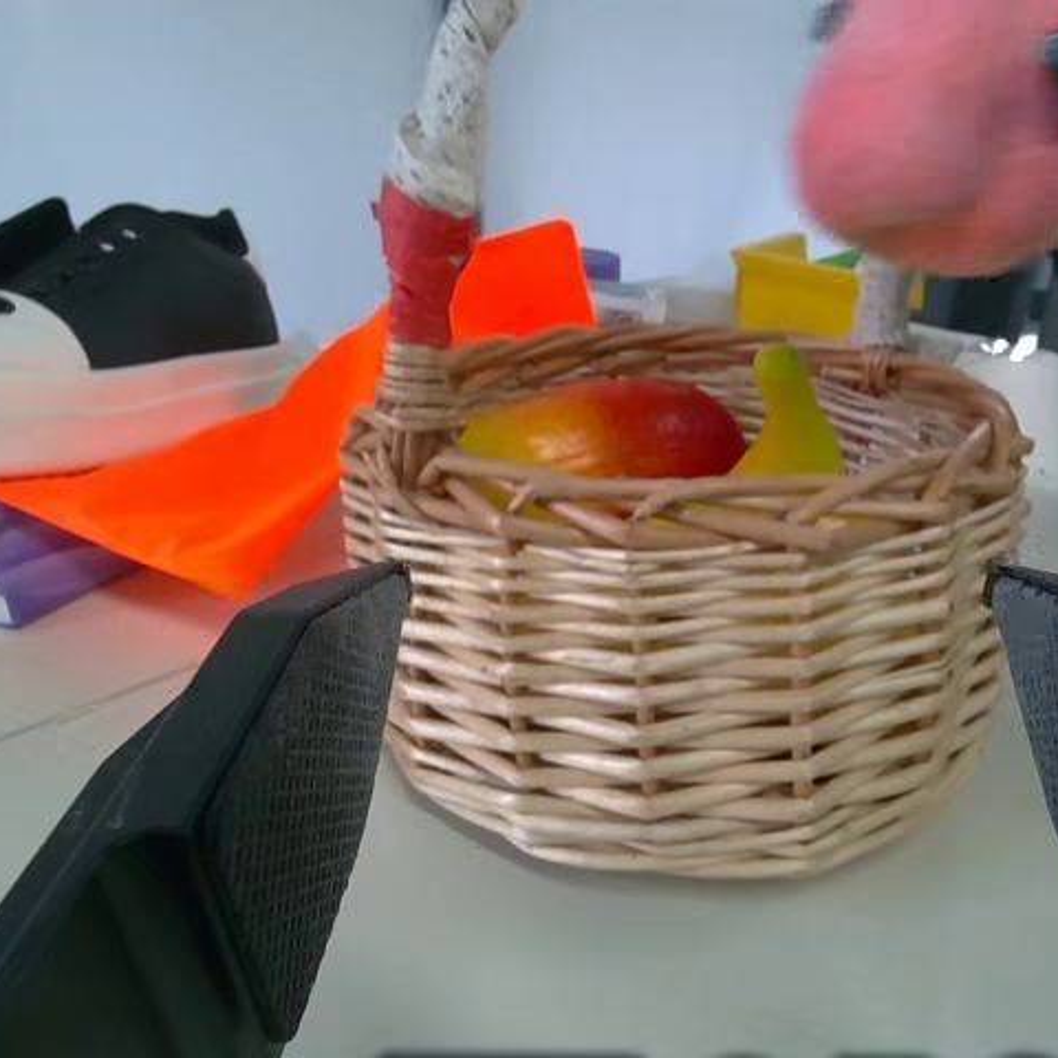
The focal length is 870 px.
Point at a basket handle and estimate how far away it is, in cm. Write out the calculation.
Pixel: (428, 210)
Edges: (383, 230), (472, 244)
Apparent span = √((472 - 383)² + (244 - 230)²) = 90 px
True span ≈ 1.9 cm
Distance = focal length · true span / apparent span = 870 · 1.9 / 90 = 18.4 cm
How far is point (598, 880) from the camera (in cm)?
22.2
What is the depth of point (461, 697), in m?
0.205
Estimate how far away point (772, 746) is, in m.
0.194
